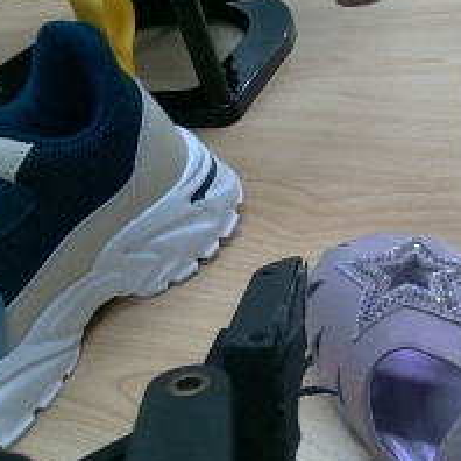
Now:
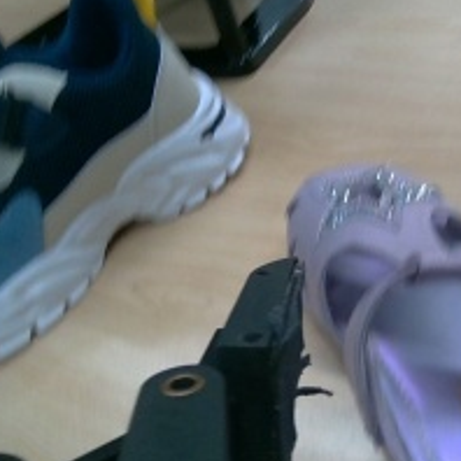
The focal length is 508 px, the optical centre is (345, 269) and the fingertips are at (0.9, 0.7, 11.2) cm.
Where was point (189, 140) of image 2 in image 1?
[177, 205]
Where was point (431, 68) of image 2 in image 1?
[434, 112]
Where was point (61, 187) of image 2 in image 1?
[28, 275]
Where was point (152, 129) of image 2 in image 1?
[135, 195]
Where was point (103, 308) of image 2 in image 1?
[82, 414]
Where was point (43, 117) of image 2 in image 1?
[3, 192]
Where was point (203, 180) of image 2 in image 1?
[194, 249]
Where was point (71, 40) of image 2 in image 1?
[35, 95]
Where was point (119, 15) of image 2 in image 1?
[94, 63]
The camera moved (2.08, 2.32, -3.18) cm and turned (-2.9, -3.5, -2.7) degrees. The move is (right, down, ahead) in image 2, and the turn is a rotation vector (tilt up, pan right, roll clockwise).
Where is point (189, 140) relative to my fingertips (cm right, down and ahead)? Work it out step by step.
In image 1: (177, 205)
Lens distortion: small
With the camera's turn undone = (177, 205) rotated by (2.9, 3.5, 2.7) degrees = (213, 173)
Shift in y = 173 − 140 = 33 px
Pixels from centre = 173 − 269 = -96 px
Depth = (focal length × move down − pixels from centre × move ahead) ÷ shift = (508 × 2.32 − (-96) × (-3.18)) ÷ 33 = (1178.56 − 305.28) ÷ 33 = 873.28 ÷ 33 = 26.5 cm
Right of the camera = (x − centre x) × depth ÷ focal length = (189 − 345) × 26.5 ÷ 508 = -8.1 cm
Down from the camera = (y − centre y) × depth ÷ focal length = (140 − 269) × 26.5 ÷ 508 = -6.7 cm
From the fingertips = (right, down, depth) − fingertips = (-8.1, -6.7, 26.5) − (0.9, 0.7, 11.2) = (-9.0, -7.4, 15.3) cm
Is that point where the fingertips would close? no
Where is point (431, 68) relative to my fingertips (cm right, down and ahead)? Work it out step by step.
In image 1: (434, 112)
Lens distortion: small
With the camera's turn undone = (434, 112) rotated by (2.9, 3.5, 2.7) degrees = (476, 86)
Shift in x = 476 − 431 = 45 px
Pixels from centre = 476 − 345 = 131 px
Depth = (focal length × move right − pixels from centre × move ahead) ÷ shift = (508 × 2.08 − 131 × (-3.18)) ÷ 45 = (1056.64 − (-416.58)) ÷ 45 = 1473.22 ÷ 45 = 32.7 cm
Right of the camera = (x − centre x) × depth ÷ focal length = (431 − 345) × 32.7 ÷ 508 = 5.5 cm
Down from the camera = (y − centre y) × depth ÷ focal length = (68 − 269) × 32.7 ÷ 508 = -12.9 cm
From the fingertips = (right, down, depth) − fingertips = (5.5, -12.9, 32.7) − (0.9, 0.7, 11.2) = (4.6, -13.6, 21.5) cm
Is that point where the fingertips would close? no
